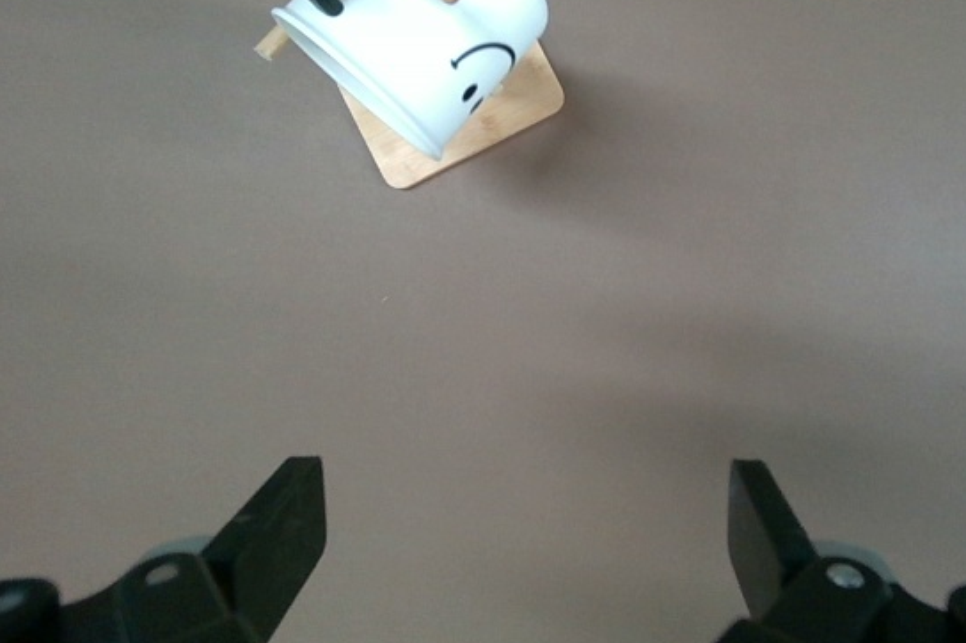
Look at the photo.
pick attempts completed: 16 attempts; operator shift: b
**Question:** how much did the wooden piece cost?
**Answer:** can't tell from a photo

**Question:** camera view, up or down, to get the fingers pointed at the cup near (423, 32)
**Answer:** up

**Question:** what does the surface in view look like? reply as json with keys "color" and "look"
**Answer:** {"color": "brownish grey", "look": "plain and smooth"}

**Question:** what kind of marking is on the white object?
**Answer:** a black cartoon-style face

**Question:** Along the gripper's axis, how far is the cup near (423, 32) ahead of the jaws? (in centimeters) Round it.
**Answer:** 12

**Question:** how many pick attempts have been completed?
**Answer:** 16 attempts

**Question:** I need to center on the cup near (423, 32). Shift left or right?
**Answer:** left

